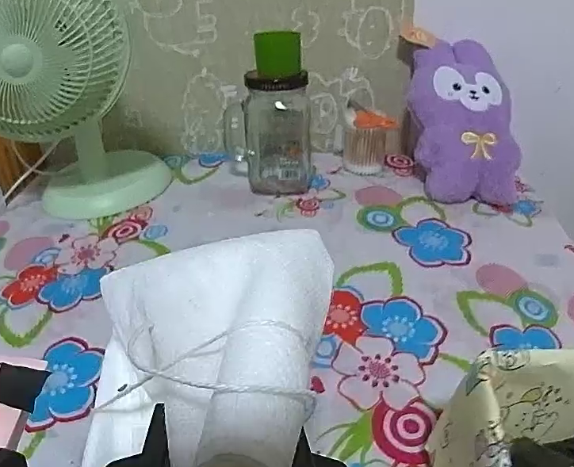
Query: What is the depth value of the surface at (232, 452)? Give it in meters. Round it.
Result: Estimated at 0.08 m.
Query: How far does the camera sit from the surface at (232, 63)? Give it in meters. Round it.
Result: About 0.64 m.
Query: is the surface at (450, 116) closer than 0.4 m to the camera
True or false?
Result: False
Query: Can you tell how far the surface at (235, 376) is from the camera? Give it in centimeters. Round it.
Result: 9 cm.
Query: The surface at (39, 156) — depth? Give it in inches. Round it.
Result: It's roughly 27 in from the lens.
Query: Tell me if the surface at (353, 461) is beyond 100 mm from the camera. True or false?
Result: True
